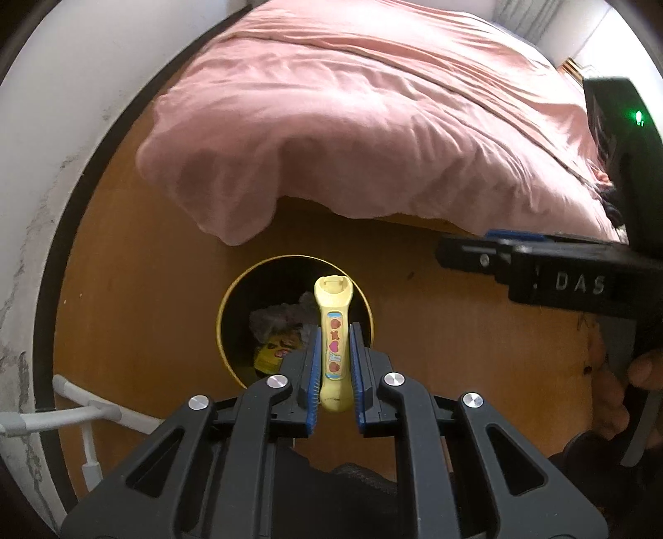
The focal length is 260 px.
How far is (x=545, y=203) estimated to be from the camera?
388 mm

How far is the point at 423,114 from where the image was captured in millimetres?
319

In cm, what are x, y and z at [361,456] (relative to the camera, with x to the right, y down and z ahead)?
(7.7, 48.3, 52.3)

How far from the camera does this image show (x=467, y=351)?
67.4cm

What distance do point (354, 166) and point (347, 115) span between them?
71 mm

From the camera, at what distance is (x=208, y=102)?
0.808 feet

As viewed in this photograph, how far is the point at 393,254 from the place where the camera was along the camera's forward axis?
72.4 cm

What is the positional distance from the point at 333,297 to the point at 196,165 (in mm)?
270

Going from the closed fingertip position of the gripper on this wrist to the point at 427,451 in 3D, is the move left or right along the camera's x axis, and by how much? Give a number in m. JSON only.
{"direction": "right", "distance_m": 0.024}

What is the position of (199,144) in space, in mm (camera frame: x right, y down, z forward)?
(-163, -153, 255)

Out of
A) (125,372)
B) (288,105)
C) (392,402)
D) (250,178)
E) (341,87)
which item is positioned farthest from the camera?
(125,372)

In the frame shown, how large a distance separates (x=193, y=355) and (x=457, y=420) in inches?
23.97

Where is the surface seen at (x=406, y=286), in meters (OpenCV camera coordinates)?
(0.212, 0.049, 0.699)

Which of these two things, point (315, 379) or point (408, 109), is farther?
point (408, 109)

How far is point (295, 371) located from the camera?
8.8cm

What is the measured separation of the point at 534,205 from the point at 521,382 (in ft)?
2.271

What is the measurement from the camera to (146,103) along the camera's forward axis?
28.91 inches

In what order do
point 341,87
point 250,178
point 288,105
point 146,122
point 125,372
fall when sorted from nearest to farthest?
point 288,105 < point 250,178 < point 341,87 < point 125,372 < point 146,122

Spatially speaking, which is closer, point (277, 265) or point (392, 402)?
point (392, 402)

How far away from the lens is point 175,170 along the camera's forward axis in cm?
27.6

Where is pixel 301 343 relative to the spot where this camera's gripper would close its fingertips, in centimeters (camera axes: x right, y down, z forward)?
(-6.4, 11.9, 37.9)

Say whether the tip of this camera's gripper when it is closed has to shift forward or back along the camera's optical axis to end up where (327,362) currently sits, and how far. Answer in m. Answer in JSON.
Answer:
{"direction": "back", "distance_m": 0.019}

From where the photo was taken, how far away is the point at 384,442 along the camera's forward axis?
546mm

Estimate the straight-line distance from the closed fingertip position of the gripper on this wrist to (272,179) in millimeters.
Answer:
252

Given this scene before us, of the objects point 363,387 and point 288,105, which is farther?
point 288,105

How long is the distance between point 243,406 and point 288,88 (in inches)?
14.38

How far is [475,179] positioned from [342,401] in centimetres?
40.2
